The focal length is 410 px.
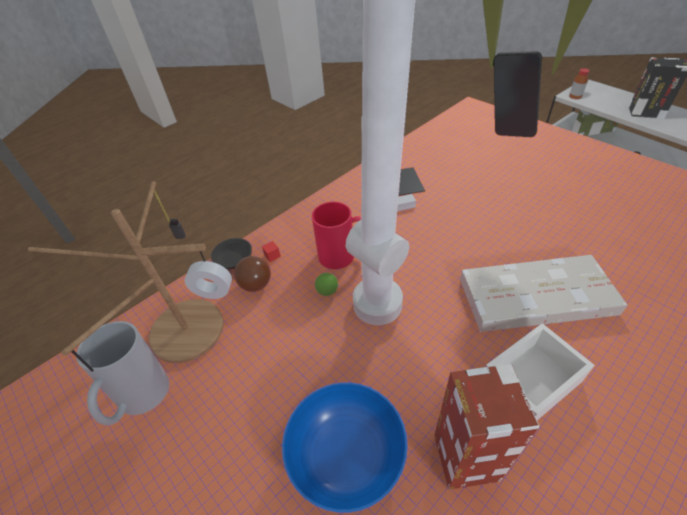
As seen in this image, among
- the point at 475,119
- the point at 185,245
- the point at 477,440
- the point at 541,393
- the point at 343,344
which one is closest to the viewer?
the point at 477,440

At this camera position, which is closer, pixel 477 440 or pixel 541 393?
pixel 477 440

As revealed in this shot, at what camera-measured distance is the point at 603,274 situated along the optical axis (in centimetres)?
71.9

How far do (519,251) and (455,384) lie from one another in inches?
18.01

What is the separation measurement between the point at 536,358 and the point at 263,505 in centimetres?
45.0

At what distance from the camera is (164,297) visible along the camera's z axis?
648 mm

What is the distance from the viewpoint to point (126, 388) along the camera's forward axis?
0.52 meters

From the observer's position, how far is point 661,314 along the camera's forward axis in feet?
2.26

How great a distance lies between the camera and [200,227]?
2.28m

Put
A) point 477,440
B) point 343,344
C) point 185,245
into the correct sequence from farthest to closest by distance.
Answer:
point 343,344, point 185,245, point 477,440

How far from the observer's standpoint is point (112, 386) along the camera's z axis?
1.688 feet

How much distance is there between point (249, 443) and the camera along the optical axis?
58.9 cm

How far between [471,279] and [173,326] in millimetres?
529

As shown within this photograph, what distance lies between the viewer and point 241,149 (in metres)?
2.81

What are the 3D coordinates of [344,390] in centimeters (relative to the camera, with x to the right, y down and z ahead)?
(0.2, 18.9, 59.0)

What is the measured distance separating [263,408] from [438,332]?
0.31m

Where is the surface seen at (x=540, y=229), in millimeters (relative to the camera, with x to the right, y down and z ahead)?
(402, -57, 844)

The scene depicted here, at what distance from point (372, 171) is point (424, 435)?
1.218ft

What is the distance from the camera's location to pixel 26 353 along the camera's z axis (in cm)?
178.7

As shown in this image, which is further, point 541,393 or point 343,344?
point 343,344

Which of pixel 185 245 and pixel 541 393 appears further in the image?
pixel 541 393

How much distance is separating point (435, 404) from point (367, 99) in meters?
0.43

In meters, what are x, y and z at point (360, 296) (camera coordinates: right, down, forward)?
(0.029, 0.067, 0.712)
